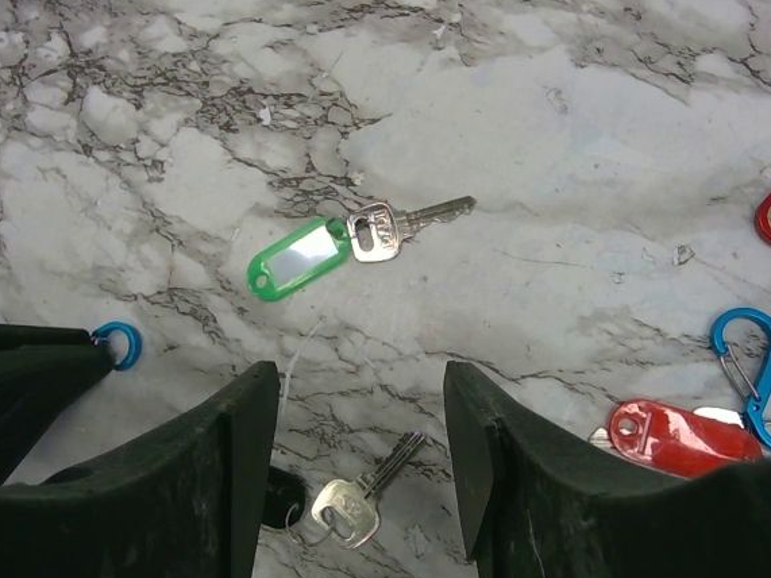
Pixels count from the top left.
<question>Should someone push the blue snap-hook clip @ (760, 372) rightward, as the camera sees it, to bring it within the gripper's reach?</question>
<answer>no</answer>
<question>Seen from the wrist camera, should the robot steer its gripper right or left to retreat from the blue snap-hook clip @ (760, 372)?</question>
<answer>left</answer>
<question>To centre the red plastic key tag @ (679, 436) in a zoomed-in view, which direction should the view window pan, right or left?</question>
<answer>right</answer>
